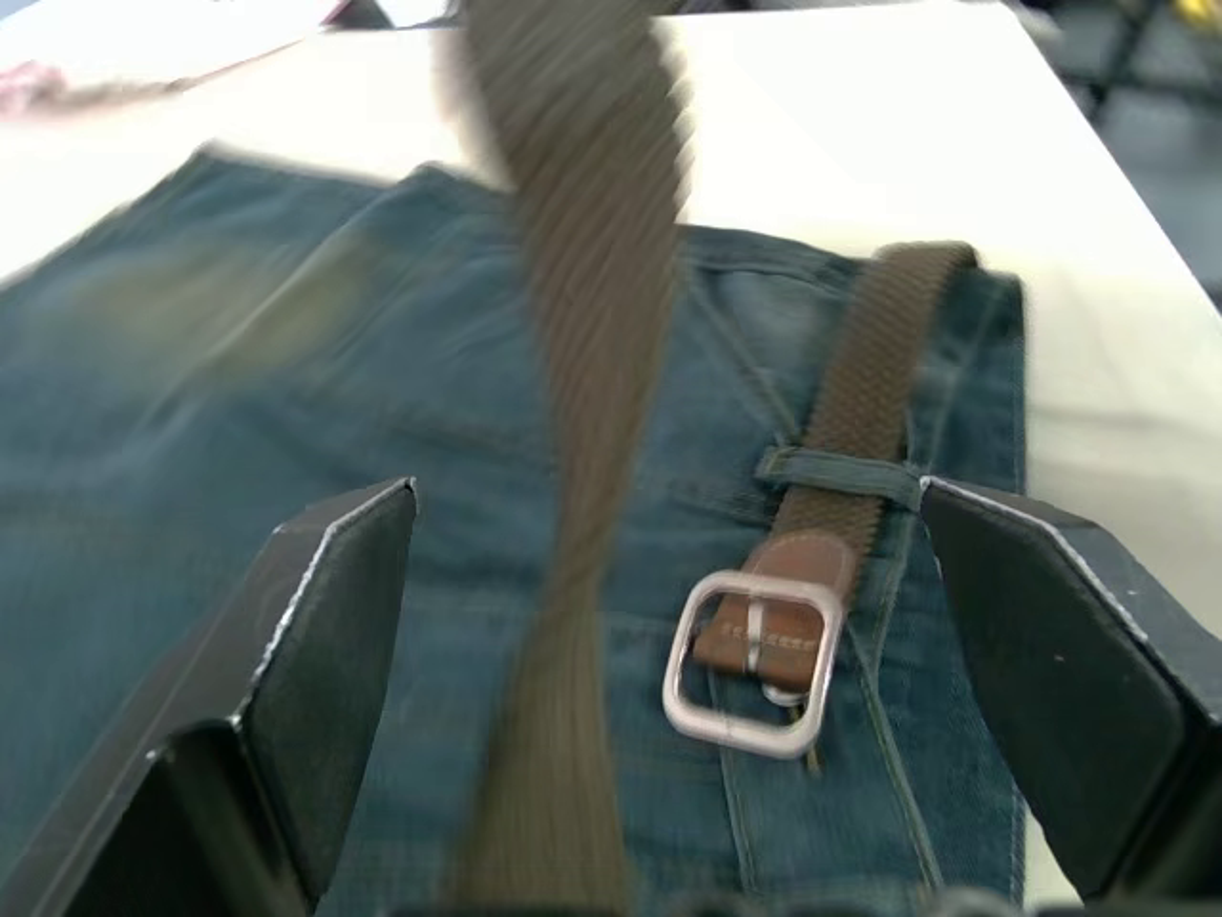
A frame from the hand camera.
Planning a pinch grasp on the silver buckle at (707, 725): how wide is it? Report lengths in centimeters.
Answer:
4.0 centimeters
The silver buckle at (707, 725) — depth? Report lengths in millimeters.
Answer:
185 millimeters
